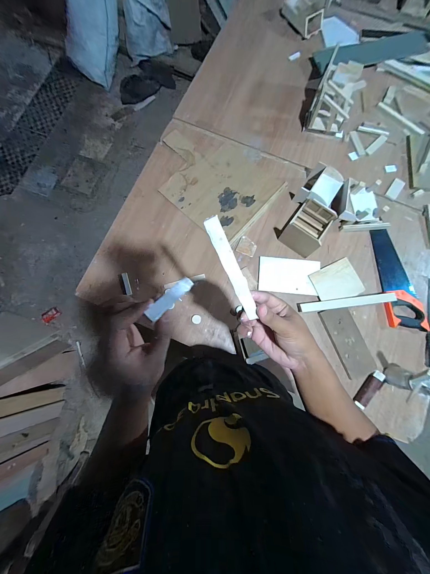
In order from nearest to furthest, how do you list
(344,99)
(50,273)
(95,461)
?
1. (95,461)
2. (344,99)
3. (50,273)

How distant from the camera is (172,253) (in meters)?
0.74

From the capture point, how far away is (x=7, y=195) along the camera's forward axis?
1.54 m

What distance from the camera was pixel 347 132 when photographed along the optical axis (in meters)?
0.82

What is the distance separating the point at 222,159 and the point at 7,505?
76.47 inches

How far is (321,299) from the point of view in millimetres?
703

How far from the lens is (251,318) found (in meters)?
0.29

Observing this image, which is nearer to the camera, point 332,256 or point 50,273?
point 332,256

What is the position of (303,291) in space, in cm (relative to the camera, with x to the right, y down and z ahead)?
(30.3, 1.4, 71.1)

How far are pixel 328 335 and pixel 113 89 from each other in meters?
2.35

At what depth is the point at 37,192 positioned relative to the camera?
1.55 m

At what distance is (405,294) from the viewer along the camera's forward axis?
0.71 metres

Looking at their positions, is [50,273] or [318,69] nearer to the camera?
[318,69]

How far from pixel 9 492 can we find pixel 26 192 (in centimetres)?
185.2

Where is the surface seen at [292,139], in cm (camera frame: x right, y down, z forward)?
(30.6, -58.5, 82.3)

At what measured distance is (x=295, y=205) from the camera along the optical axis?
2.525ft

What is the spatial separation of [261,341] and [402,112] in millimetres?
1139

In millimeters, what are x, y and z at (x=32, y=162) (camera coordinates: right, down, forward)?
(-1404, -961, 1601)

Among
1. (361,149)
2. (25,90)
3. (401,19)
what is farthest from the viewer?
(25,90)

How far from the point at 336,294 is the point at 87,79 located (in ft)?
8.05

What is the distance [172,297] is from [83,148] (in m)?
1.99

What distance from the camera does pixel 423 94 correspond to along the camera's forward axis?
2.754 feet

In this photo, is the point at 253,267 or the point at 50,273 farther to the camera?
the point at 50,273
